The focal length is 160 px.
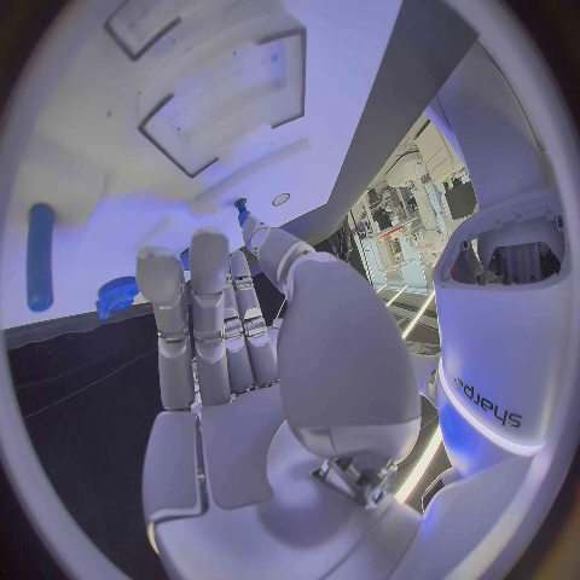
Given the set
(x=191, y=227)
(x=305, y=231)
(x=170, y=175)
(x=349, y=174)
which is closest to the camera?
(x=170, y=175)

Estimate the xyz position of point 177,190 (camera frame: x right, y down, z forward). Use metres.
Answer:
(-0.077, -0.057, 0.094)

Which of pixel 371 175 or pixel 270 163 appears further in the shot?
pixel 371 175

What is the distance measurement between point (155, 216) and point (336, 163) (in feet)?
0.621

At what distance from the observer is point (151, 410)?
58.0cm

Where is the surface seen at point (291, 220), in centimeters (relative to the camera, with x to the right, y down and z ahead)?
(1.3, -9.8, 27.9)

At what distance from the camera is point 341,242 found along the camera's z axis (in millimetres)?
722

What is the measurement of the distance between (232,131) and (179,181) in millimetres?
55

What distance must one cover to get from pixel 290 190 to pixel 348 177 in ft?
0.336

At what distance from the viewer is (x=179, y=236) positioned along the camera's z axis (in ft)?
0.469

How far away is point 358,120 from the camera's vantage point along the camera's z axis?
4.10 inches

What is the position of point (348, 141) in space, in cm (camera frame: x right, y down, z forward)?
(6.4, -11.9, 13.1)

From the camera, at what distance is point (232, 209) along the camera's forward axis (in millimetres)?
154

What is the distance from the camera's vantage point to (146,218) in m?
0.097

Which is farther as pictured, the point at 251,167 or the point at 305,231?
the point at 305,231

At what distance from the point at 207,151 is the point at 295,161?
90 millimetres

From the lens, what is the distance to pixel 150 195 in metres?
0.083

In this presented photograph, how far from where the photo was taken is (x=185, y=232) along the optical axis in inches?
5.68

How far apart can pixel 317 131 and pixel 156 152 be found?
0.371ft

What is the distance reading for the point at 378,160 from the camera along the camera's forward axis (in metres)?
0.190

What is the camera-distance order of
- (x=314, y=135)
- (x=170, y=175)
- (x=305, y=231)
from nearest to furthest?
1. (x=170, y=175)
2. (x=314, y=135)
3. (x=305, y=231)

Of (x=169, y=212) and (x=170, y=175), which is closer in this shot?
(x=170, y=175)

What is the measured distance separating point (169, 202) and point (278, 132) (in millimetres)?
90
